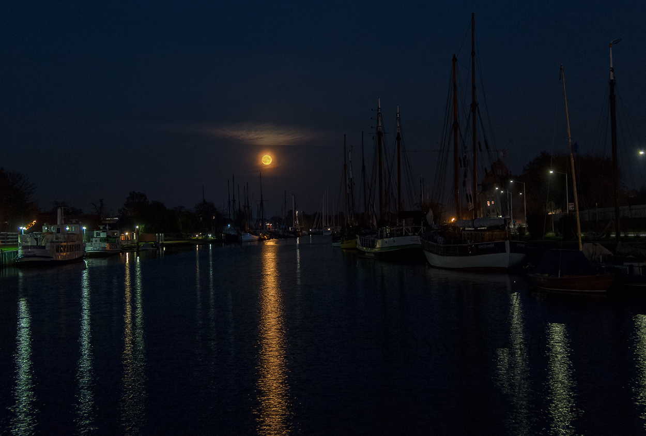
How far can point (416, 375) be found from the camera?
13023mm

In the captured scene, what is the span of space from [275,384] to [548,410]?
5845mm

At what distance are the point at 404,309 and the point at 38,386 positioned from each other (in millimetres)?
15250

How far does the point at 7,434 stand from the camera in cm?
960

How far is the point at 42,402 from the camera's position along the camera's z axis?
11445 millimetres

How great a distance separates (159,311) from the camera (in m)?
24.7

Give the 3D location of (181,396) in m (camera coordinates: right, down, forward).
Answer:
(-3.08, 3.87, 11.60)

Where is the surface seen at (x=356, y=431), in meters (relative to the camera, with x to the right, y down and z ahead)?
(0.59, 3.77, 9.45)

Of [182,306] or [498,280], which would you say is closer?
[182,306]

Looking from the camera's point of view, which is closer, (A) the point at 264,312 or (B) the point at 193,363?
(B) the point at 193,363

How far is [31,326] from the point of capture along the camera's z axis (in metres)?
21.1

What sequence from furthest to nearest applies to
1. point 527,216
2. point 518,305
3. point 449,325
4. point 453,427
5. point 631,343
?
point 527,216, point 518,305, point 449,325, point 631,343, point 453,427

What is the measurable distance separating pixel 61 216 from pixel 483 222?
185ft

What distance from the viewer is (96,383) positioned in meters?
12.7

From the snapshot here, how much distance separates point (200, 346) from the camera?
16.7 meters

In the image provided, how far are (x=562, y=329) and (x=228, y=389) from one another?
12.1m

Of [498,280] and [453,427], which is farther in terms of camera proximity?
[498,280]

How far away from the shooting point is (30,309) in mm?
25781

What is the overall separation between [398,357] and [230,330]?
7.11m

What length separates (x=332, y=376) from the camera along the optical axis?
13031mm

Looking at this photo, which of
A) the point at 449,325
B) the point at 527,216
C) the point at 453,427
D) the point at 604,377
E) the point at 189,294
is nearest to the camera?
the point at 453,427

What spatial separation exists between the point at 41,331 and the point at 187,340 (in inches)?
245

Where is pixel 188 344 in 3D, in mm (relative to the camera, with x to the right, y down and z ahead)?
(-4281, 4042, 17062)
